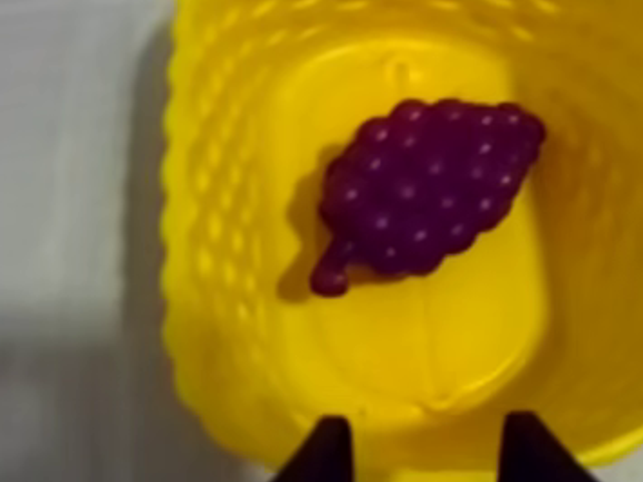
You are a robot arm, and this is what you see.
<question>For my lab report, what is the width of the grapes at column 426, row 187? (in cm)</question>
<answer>7.1cm</answer>
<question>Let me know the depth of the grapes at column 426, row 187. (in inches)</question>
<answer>11.0in</answer>
